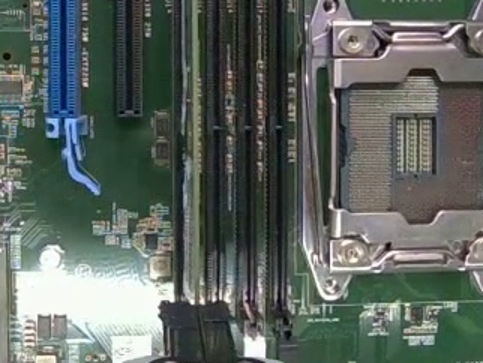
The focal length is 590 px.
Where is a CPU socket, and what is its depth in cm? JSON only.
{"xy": [417, 164], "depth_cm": 19.8}
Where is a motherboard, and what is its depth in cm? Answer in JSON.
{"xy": [257, 24], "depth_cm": 19.6}
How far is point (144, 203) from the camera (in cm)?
19.6
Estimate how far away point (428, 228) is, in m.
0.20
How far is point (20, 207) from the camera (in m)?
0.19
